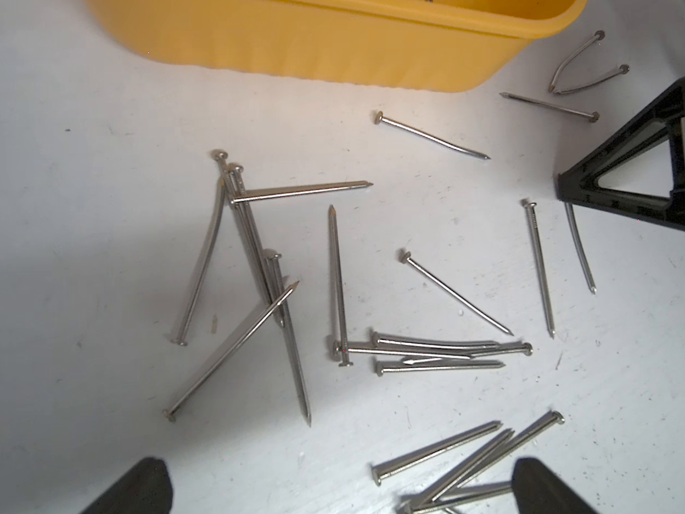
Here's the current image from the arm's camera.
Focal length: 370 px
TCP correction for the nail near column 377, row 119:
0.7 in to the right, then 2.5 in up
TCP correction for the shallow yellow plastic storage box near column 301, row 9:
0.7 in to the left, then 4.2 in up
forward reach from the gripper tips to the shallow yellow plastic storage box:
4.2 in
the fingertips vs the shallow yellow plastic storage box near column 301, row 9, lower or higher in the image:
lower
